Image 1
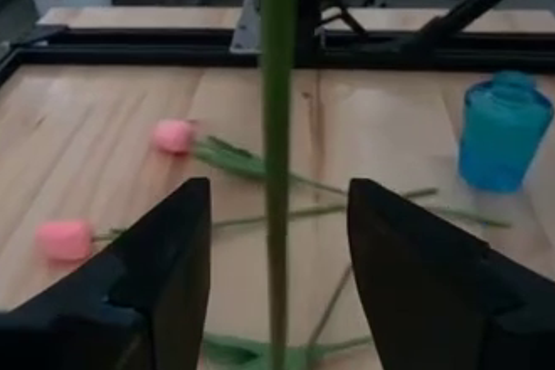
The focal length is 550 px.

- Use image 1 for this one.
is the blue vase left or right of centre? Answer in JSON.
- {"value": "right"}
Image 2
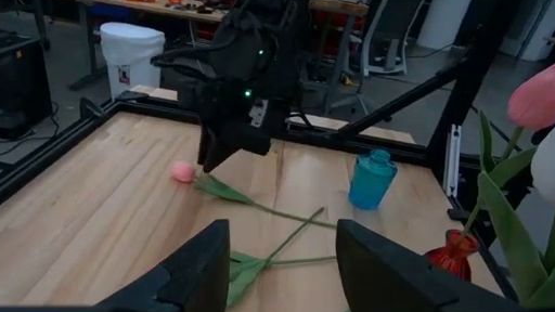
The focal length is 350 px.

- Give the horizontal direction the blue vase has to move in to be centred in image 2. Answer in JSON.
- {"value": "left"}
